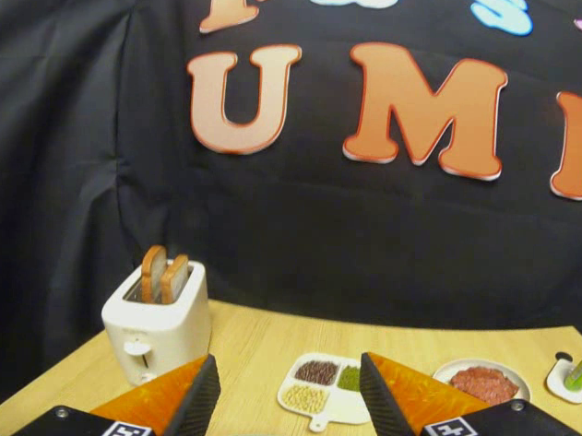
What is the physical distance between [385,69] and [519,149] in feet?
1.176

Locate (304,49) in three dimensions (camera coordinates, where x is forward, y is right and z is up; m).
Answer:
(0.587, 0.031, 0.442)

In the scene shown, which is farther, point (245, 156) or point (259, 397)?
point (245, 156)

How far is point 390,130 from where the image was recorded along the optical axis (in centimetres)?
58.7

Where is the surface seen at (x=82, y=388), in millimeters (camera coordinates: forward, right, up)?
(311, -329, -299)

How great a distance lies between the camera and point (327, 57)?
0.579 meters

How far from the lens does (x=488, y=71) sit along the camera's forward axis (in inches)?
18.84

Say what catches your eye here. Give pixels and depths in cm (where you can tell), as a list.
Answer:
- white coaster (564, 383)
- wooden table (255, 342): 53.1 cm
- white toaster (156, 328): 31.1 cm
- white divided dish (328, 393): 38.2 cm

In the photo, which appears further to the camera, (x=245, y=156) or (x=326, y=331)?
(x=245, y=156)

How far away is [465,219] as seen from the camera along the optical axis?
0.595m

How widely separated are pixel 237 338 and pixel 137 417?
0.502 metres

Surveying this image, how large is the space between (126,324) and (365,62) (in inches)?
27.03

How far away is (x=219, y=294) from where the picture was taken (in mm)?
848

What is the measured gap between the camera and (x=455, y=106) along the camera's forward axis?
0.528 m

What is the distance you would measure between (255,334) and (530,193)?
0.708m

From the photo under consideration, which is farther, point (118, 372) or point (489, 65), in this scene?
point (489, 65)

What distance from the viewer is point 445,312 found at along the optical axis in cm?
66.1

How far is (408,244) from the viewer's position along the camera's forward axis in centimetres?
64.9
